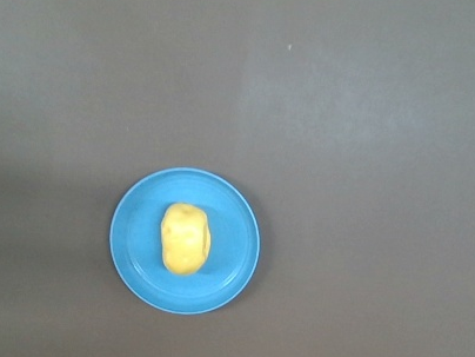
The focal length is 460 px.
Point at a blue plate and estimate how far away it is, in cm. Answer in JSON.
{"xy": [233, 264], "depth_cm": 62.8}
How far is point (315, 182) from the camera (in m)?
0.612
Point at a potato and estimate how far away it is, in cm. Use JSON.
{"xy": [186, 239], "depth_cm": 57.2}
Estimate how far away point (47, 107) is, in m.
0.591
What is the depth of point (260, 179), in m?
0.612
